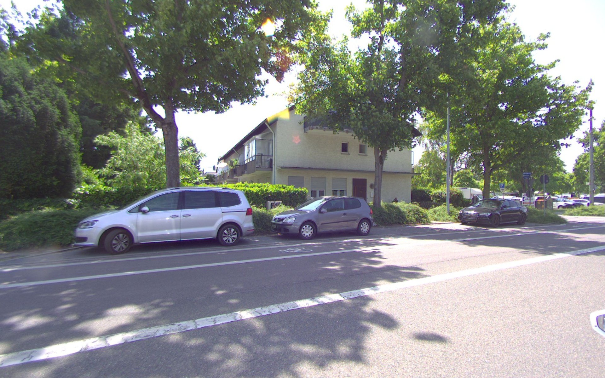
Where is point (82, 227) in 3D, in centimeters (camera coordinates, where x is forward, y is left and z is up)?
(765, 549, -86)

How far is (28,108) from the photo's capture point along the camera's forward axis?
38.6 ft

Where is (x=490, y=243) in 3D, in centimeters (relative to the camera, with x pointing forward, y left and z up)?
(936, -560, -152)

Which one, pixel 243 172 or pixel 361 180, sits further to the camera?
pixel 243 172

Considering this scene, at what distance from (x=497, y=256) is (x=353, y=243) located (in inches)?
149

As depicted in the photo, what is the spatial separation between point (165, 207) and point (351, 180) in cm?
1781

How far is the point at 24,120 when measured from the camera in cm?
1131

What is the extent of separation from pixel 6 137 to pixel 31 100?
1.70 metres

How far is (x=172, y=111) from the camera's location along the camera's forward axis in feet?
38.6

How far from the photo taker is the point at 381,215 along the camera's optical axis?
15.5 meters

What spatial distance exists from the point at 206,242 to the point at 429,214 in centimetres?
1437

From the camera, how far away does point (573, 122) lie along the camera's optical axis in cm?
2003

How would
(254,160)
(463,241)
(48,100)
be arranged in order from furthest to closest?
(254,160) > (48,100) > (463,241)

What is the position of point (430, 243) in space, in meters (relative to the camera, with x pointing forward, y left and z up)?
(9.31, -3.78, -1.51)

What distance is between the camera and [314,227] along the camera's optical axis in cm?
1080

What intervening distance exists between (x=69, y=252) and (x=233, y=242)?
4.09 m

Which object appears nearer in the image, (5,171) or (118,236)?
(118,236)

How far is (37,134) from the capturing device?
12.5m

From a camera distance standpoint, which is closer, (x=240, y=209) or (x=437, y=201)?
(x=240, y=209)

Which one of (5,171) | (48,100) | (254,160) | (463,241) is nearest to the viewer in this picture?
(463,241)

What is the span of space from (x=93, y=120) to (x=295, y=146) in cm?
1494

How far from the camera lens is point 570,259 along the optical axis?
23.2 feet

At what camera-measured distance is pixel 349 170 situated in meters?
24.5
